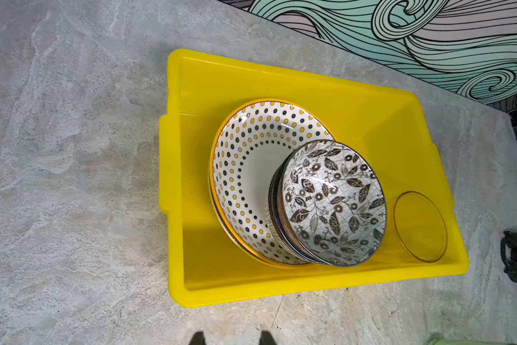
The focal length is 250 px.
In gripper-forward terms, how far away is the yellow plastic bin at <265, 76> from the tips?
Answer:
26.8 cm
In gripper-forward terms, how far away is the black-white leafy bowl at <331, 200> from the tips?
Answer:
19.4 cm
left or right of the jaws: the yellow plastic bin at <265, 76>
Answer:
right
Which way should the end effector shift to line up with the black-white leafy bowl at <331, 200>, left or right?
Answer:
right
